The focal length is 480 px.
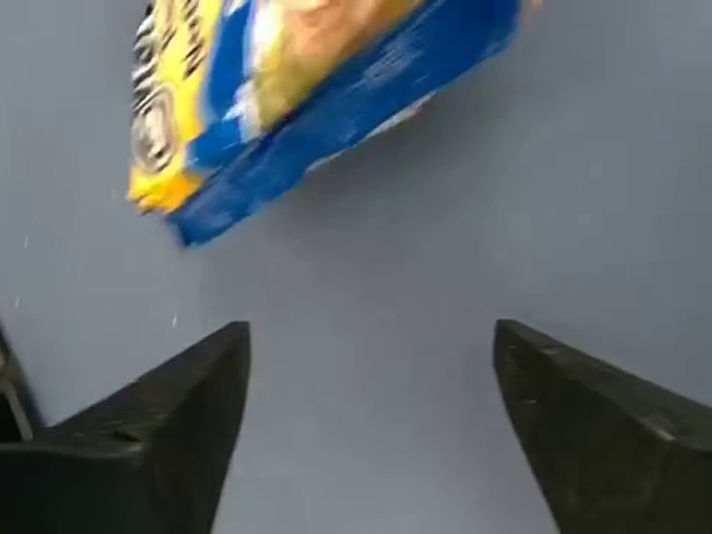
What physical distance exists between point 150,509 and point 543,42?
0.117 meters

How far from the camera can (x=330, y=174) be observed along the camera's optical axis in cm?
14.3

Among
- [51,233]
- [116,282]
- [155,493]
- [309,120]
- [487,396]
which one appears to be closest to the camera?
[155,493]

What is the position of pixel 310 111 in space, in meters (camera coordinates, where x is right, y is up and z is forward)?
(-0.009, 0.029, 0.090)

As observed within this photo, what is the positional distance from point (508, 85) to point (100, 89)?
0.176 m

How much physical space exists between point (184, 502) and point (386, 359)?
0.074 metres

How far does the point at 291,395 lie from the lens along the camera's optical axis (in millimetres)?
154

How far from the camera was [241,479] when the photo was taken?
16.9 centimetres

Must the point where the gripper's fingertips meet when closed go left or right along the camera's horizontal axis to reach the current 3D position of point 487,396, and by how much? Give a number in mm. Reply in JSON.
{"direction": "right", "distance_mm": 26}

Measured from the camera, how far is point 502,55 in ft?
0.376

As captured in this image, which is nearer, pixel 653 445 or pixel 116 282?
pixel 653 445

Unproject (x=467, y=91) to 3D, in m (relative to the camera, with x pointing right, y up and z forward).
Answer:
(0.027, 0.043, 0.119)

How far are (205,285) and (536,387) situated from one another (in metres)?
0.123

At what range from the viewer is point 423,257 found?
128mm

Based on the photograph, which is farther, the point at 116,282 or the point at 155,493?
the point at 116,282

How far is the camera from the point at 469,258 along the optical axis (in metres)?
0.121

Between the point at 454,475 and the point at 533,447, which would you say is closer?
the point at 533,447

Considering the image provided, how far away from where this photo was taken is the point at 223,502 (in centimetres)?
17.4

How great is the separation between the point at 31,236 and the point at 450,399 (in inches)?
9.14

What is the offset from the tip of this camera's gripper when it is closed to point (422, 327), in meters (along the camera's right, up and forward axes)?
(0.011, 0.002, 0.020)

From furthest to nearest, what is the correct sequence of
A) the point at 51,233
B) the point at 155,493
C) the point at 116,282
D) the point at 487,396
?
the point at 51,233
the point at 116,282
the point at 487,396
the point at 155,493

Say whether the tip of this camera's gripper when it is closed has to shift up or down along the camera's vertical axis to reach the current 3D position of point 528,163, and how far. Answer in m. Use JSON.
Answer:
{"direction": "up", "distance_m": 0.042}

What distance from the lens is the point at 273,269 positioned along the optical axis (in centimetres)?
15.6

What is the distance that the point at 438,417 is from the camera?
0.419 feet

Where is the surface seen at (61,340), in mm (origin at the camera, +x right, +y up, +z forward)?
(-146, -36, 233)

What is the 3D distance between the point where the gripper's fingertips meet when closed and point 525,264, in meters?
0.038
